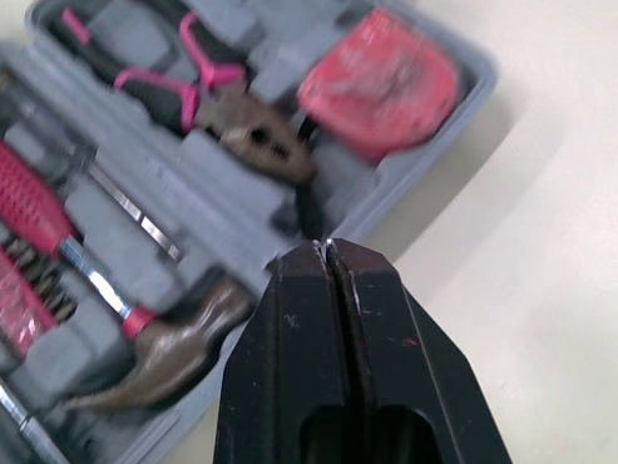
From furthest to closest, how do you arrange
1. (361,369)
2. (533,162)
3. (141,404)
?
1. (533,162)
2. (141,404)
3. (361,369)

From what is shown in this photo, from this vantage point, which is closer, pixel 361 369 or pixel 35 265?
pixel 361 369

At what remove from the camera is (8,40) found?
0.227 metres

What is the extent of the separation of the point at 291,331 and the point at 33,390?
160 mm

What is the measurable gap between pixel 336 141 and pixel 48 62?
0.143m

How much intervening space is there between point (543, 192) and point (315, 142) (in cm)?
9.3

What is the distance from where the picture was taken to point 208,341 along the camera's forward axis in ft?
0.580

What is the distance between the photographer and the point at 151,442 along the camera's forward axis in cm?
17.0

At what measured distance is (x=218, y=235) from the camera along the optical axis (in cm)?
19.0

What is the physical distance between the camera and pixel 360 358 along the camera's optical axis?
6.4cm

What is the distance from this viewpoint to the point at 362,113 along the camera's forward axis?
7.73 inches

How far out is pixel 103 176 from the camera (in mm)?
205

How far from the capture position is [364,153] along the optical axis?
0.197m

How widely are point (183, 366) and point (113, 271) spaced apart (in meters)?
0.049

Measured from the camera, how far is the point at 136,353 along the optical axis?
180mm

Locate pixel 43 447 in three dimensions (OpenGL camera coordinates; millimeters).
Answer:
(-98, -79, -176)

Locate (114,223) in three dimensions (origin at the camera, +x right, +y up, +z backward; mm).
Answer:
(-79, 3, -196)

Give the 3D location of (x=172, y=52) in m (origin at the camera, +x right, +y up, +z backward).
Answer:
(-0.064, 0.084, -0.224)

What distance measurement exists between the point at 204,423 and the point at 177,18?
0.582 feet

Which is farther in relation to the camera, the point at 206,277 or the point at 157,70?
the point at 157,70

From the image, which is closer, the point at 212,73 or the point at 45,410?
the point at 45,410

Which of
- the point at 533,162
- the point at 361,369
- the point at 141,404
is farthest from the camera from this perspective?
the point at 533,162

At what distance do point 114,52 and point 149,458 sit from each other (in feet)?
0.582
